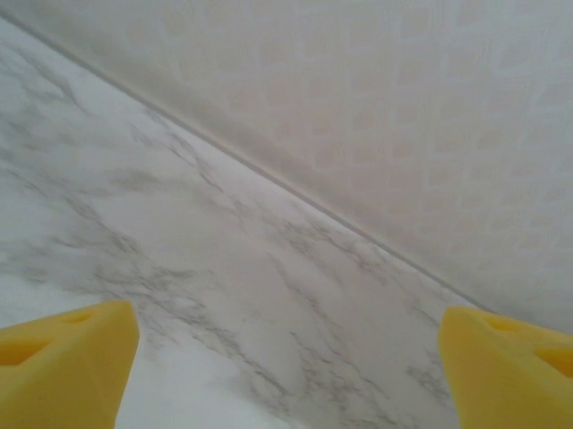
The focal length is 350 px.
Check whether the surface at x=375, y=144 lies at a greater depth than the surface at x=58, y=317. Write 1 for yes and 0 for no.
1
Camera distance of the surface at x=337, y=112? [centimetres]
40.0 cm.
How long would a straight line from the surface at x=307, y=95 to the surface at x=169, y=128 be? [centimetres]
16.0 cm.
Of the surface at x=25, y=113 and the surface at x=307, y=95, which lies nearer to the camera?
The surface at x=25, y=113.
distance from camera to the surface at x=134, y=399? [centimetres]
22.5 cm.
